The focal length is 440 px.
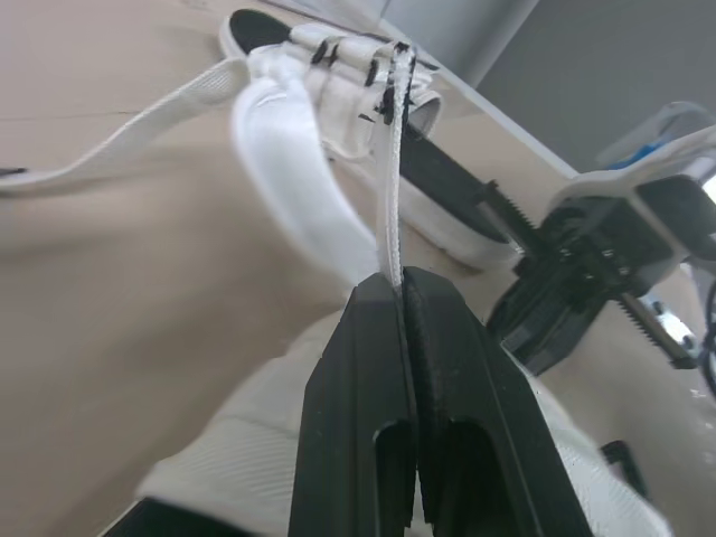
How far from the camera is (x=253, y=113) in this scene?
126mm

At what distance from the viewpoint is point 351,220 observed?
0.477 ft

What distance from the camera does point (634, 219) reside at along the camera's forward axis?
189 millimetres

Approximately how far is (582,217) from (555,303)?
0.044m

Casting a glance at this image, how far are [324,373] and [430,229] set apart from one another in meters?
0.224

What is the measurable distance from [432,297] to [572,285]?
14.5 cm

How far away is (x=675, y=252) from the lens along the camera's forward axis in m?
0.186

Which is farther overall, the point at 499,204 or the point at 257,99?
the point at 499,204

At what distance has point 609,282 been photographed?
19.1cm

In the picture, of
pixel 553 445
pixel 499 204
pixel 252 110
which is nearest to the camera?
pixel 553 445

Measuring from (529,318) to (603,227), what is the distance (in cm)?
5.2

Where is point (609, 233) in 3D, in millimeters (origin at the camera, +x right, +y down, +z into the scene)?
(107, -14, 190)

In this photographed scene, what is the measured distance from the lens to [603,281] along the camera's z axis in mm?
192

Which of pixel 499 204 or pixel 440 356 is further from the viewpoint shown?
pixel 499 204

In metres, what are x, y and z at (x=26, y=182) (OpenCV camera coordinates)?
(-0.128, -0.031, 0.166)

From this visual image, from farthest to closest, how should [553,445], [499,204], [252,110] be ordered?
1. [499,204]
2. [252,110]
3. [553,445]

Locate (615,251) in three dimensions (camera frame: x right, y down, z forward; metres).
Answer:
(0.109, -0.006, 0.188)

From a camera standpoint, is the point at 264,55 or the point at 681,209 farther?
the point at 264,55

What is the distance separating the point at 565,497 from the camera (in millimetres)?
52

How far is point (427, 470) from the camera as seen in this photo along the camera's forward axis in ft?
0.202

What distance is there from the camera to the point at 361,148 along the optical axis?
28.6cm

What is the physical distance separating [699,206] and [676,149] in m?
0.030
